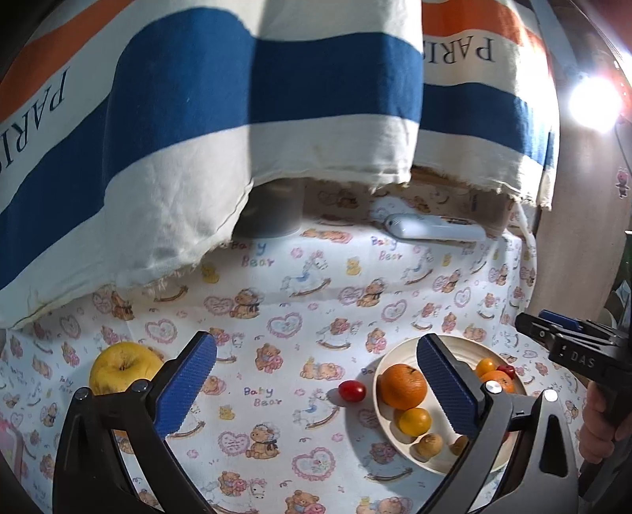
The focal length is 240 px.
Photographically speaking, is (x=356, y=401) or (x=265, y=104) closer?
(x=265, y=104)

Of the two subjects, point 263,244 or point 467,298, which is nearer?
point 263,244

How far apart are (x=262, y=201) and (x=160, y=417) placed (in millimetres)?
180

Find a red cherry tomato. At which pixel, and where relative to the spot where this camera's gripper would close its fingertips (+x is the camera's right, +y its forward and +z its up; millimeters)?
[352,390], offset (37, 84, -90)

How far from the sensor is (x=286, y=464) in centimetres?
15.2

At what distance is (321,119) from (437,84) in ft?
0.659

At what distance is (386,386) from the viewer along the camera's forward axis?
0.198 meters

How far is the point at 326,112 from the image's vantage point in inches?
5.47

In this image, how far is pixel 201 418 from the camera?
0.180 m

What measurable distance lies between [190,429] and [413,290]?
289 millimetres

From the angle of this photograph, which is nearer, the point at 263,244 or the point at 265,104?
the point at 265,104

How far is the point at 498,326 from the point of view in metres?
0.328

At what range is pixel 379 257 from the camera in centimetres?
23.9

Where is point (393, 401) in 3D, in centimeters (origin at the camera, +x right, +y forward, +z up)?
(7.2, 18.8, -12.6)

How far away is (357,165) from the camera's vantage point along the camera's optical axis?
0.145m

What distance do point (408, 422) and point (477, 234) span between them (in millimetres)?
231

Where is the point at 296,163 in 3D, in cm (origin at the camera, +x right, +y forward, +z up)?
(-1.3, 16.1, 7.1)

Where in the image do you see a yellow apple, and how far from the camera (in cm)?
[119, 366], 13.8 cm

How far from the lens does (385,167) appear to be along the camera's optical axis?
0.144 m
